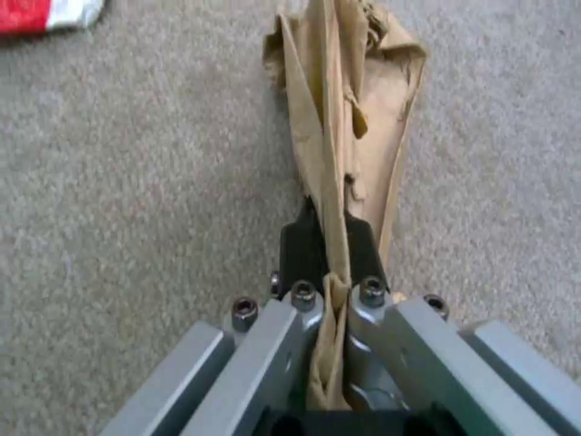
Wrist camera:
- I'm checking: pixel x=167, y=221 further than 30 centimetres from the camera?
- No
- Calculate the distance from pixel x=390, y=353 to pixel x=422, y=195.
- The Euclidean distance from pixel x=390, y=353 to pixel x=422, y=195 measures 11 centimetres.
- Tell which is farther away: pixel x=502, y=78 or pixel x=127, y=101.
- In terms of distance to the camera, between pixel x=502, y=78 and pixel x=127, y=101 the larger belongs to pixel x=502, y=78.
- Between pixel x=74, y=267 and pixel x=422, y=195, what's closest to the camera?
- Of pixel x=74, y=267 and pixel x=422, y=195, the shallower in depth is pixel x=74, y=267.
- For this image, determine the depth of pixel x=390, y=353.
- From the lens, pixel x=390, y=353 is about 8 centimetres away.
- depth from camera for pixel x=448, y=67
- From where the picture was taken, pixel x=448, y=67 is about 22 centimetres away.
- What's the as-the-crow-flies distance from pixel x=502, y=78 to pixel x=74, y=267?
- Taking depth into account, pixel x=502, y=78 and pixel x=74, y=267 are 30 centimetres apart.
